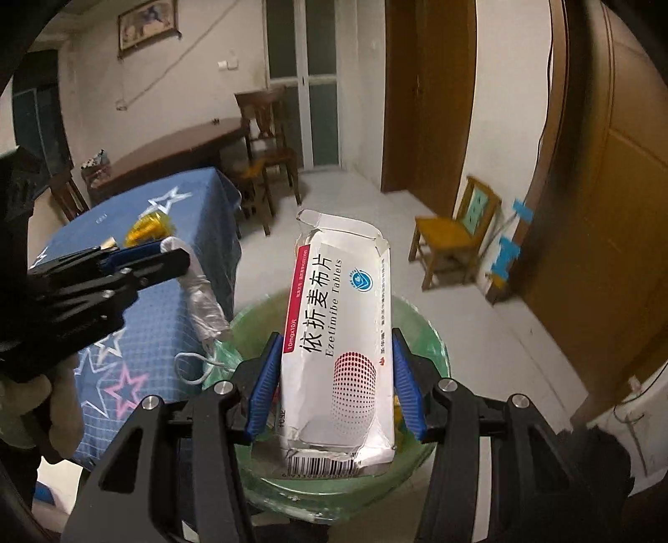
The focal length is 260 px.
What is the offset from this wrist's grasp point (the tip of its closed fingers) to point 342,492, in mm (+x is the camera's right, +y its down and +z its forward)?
(3, 122, 12)

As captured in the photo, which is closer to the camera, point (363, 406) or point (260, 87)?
point (363, 406)

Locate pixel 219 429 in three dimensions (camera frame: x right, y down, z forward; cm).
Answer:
(-3.3, 4.3, 5.8)

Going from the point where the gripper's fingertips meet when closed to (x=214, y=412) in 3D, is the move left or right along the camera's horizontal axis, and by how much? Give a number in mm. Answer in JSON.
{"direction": "left", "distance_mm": 39}

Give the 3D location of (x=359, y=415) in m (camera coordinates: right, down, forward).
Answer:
(0.010, 0.057, 0.096)

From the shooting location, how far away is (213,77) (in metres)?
1.402

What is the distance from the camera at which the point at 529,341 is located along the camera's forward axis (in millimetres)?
931

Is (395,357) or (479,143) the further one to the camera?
(479,143)

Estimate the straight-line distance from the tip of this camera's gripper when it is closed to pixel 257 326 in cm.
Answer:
18.0

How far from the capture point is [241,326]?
26.3 cm

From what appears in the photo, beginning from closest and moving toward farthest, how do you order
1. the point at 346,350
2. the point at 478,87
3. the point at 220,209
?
the point at 346,350
the point at 220,209
the point at 478,87

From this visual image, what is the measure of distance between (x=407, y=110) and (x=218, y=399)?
200.8 centimetres

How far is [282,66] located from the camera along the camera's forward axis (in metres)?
1.561

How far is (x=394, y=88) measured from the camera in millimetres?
1403

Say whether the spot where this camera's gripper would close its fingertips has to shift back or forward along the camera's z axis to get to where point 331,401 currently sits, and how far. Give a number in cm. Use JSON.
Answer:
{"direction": "back", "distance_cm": 3.4}

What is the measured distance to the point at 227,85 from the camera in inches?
58.89

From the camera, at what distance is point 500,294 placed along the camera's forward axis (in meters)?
1.139

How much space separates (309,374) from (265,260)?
1387mm

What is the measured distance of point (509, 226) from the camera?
35.75 inches

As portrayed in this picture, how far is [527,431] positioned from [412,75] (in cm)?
201.1

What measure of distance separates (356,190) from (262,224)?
0.852 meters

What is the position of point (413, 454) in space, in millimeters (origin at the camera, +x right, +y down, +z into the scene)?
(64, 147, 170)

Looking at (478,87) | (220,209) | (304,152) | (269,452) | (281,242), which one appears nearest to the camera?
(269,452)

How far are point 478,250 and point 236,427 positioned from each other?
125.0cm

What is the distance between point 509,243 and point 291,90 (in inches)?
79.66

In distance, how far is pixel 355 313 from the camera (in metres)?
0.121

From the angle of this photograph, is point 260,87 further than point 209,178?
Yes
